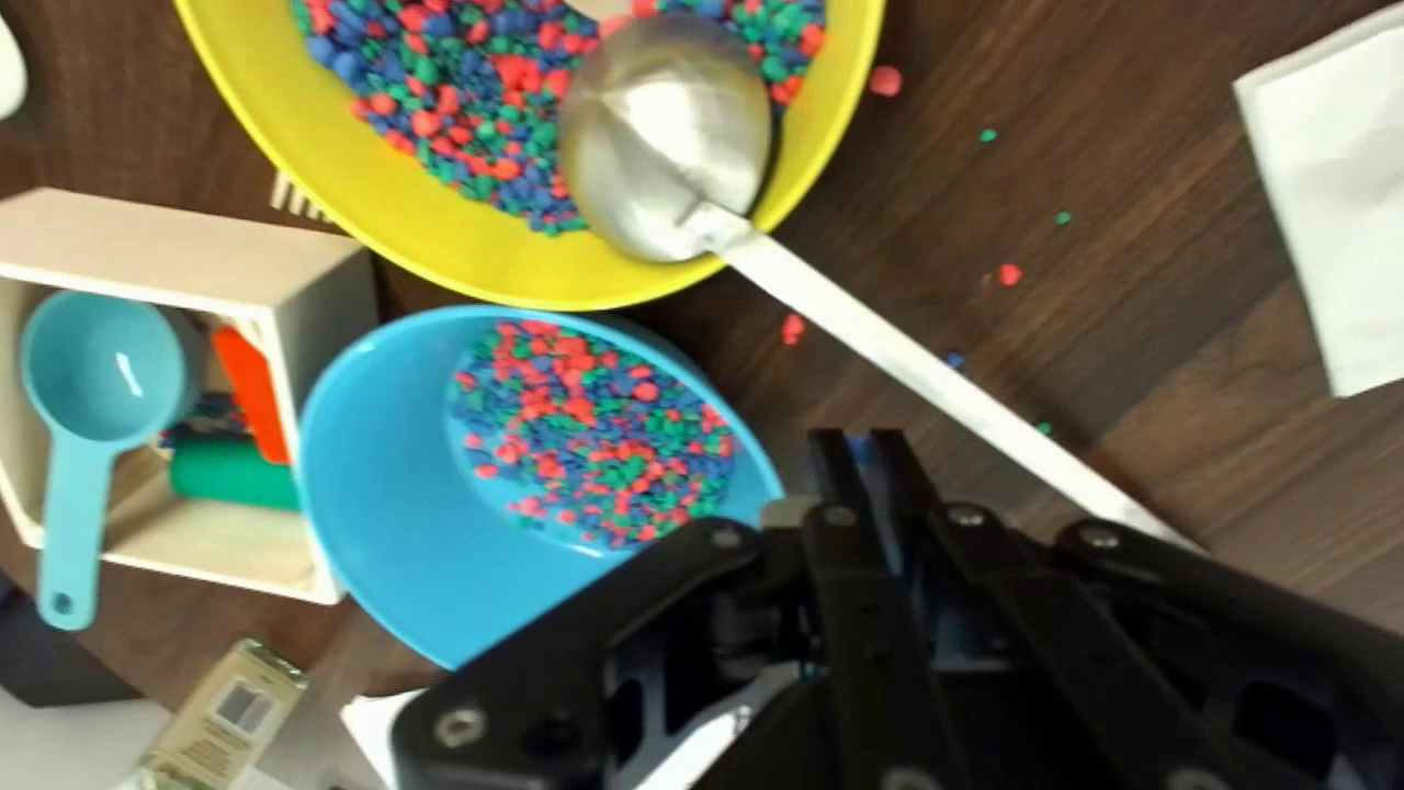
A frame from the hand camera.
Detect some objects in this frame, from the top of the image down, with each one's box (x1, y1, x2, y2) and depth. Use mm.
yellow bowl: [176, 0, 885, 311]; 228 mm
white paper napkin: [1234, 3, 1404, 397]; 238 mm
metal ladle: [559, 15, 1196, 548]; 202 mm
small colorful pebble: [869, 66, 903, 98]; 247 mm
small cardboard box: [0, 189, 377, 603]; 271 mm
teal measuring scoop: [21, 292, 207, 631]; 318 mm
blue bowl: [297, 305, 782, 668]; 332 mm
orange plastic object: [212, 327, 290, 465]; 297 mm
green cylinder: [170, 436, 299, 510]; 352 mm
small cardboard box: [120, 639, 308, 790]; 405 mm

